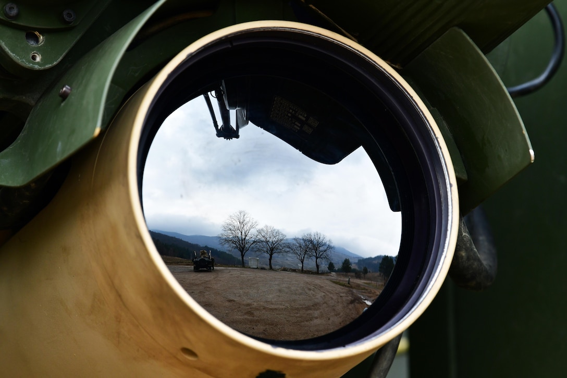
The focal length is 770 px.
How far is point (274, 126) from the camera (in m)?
0.403
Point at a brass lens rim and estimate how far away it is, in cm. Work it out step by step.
Position in the image: (417, 139)
Edge pixels: (206, 37), (428, 305)
Size in pixels = √((428 - 206)² + (305 - 37)²) = 348 px
True size ≈ 17.4 cm
Distance from the camera = focal length × true size / size in pixels = 770 × 17.4 / 348 = 38.5 cm
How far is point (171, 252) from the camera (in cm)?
37.6
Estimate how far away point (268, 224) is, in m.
0.380
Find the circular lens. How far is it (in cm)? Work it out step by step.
Position in the image: (323, 133)
Edge pixels: (199, 46), (444, 271)
Size in pixels = √((444 - 199)² + (271 - 46)²) = 333 px
True size ≈ 17.6 cm
Distance from the camera = focal length × true size / size in pixels = 770 × 17.6 / 333 = 40.7 cm
